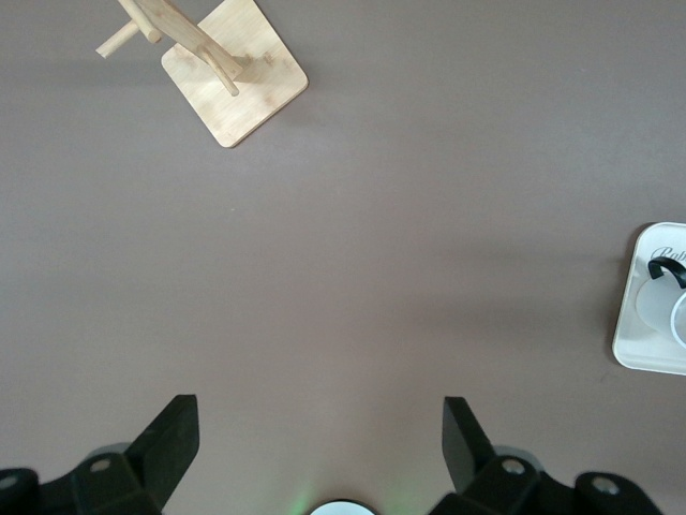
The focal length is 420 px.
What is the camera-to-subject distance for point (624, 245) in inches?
23.60

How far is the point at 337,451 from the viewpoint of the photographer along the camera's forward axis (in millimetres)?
694

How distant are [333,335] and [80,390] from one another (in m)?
0.459

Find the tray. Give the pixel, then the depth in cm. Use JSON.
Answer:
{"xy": [637, 349], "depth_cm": 61.7}

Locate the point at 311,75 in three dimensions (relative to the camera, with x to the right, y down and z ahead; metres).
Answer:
(-0.051, -0.268, 0.597)

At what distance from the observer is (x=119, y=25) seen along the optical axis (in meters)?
0.608

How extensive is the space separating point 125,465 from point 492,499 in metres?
0.092

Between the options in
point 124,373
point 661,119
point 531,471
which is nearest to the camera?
point 531,471

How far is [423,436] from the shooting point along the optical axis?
2.218ft

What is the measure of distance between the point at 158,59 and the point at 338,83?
10.70 inches

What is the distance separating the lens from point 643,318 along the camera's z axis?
0.601 meters

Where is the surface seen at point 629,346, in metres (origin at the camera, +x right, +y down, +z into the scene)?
(0.425, 0.126, 0.617)

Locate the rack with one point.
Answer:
[229, 71]

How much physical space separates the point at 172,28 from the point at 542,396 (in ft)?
2.286

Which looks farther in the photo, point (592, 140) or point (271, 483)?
point (271, 483)

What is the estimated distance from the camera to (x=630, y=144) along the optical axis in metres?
0.575

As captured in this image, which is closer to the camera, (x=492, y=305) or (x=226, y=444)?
(x=492, y=305)

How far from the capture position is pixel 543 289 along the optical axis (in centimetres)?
62.0

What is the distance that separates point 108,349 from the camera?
0.699 m
